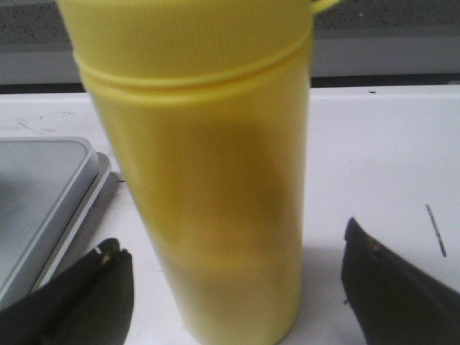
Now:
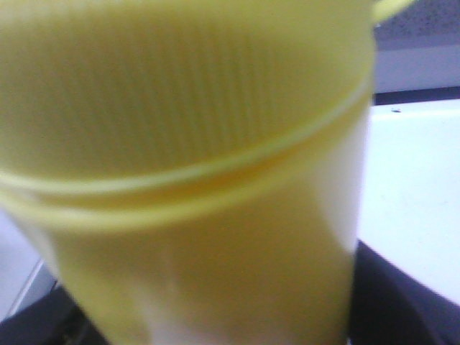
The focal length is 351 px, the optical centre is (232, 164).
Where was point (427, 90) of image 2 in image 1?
[401, 76]
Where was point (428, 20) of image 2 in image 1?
[403, 13]
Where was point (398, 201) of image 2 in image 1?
[363, 164]
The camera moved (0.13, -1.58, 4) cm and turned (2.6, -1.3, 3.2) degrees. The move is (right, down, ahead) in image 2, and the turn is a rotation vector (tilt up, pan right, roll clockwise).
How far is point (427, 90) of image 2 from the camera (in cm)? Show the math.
In image 1: (401, 76)
Lens distortion: small
Corrected for the turn = (401, 76) rotated by (-2.6, 1.3, -3.2) degrees = (404, 82)
Shift in x = 404 − 427 = -23 px
Pixels from centre = 404 − 232 = 172 px
Depth = (focal length × move right − pixels from centre × move ahead) / shift = (351 × 0.13 − 172 × 4) / (-23) = (45.63 − 688) / (-23) = -642.37 / (-23) = 27.9 cm
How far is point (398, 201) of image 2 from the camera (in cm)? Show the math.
In image 1: (363, 164)
Lens distortion: small
Corrected for the turn = (363, 164) rotated by (-2.6, 1.3, -3.2) degrees = (372, 172)
Shift in y = 172 − 201 = -29 px
Pixels from centre = 172 − 164 = 8 px
Depth = (focal length × move down − pixels from centre × move ahead) / shift = (351 × (-1.58) − 8 × 4) / (-29) = (-554.58 − 32) / (-29) = -586.58 / (-29) = 20.2 cm
